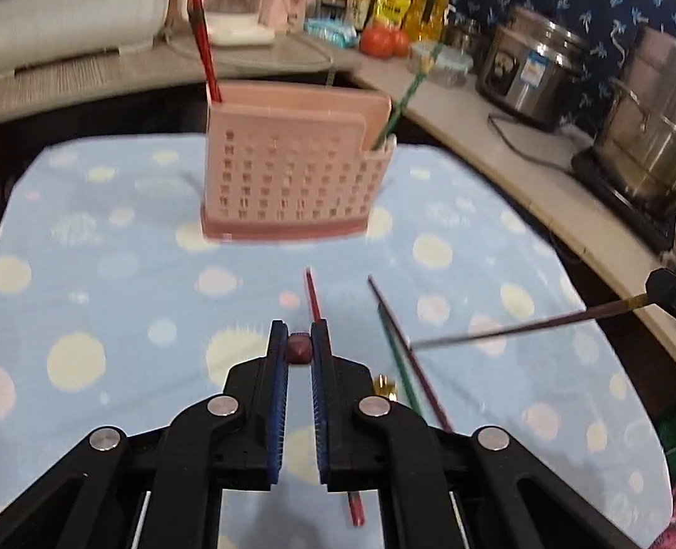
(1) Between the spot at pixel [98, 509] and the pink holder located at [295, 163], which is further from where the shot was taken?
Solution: the pink holder located at [295, 163]
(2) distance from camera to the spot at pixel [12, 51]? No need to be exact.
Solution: 0.36 m
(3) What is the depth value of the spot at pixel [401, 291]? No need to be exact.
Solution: 0.39 m
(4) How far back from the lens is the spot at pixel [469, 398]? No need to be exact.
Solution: 0.32 m
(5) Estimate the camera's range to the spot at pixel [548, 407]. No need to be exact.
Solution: 0.33 m
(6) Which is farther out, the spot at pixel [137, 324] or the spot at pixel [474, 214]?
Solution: the spot at pixel [474, 214]
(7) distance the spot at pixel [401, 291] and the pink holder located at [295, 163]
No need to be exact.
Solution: 0.17 m
